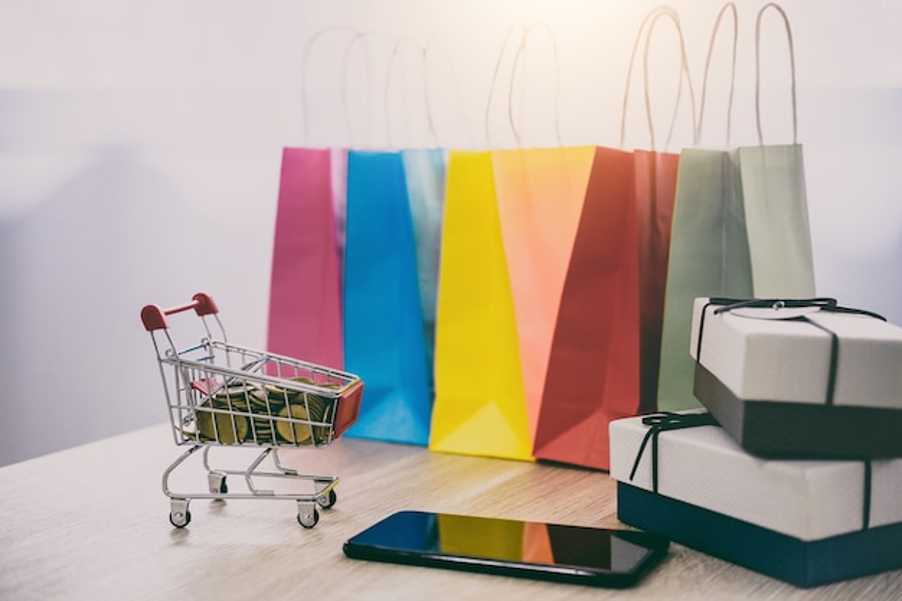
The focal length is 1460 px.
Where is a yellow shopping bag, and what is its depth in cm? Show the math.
Location: (476, 325)
Opposite edges: (467, 152), (484, 454)
Apparent size = sqrt((484 - 467)^2 + (454 - 152)^2) = 302 px
Real size: about 16.6 cm
Depth = focal length * real size / apparent size = 1460 * 16.6 / 302 = 80.3 cm
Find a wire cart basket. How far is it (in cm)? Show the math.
Location: (248, 411)
Opposite edges: (141, 319), (335, 483)
Apparent size = sqrt((335 - 141)^2 + (483 - 319)^2) = 254 px
Real size: about 11.7 cm
Depth = focal length * real size / apparent size = 1460 * 11.7 / 254 = 67.3 cm
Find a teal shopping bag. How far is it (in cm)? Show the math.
Location: (383, 303)
Opposite edges: (372, 153), (395, 441)
Apparent size = sqrt((395 - 372)^2 + (441 - 153)^2) = 289 px
Real size: about 16.4 cm
Depth = focal length * real size / apparent size = 1460 * 16.4 / 289 = 82.9 cm
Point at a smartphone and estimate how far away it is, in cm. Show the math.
Location: (512, 546)
Opposite edges: (350, 538), (662, 558)
Apparent size = sqrt((662 - 350)^2 + (558 - 538)^2) = 313 px
Real size: about 13.2 cm
Depth = focal length * real size / apparent size = 1460 * 13.2 / 313 = 61.6 cm
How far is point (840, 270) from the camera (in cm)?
76.7
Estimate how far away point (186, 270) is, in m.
0.975
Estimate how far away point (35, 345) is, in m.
0.946
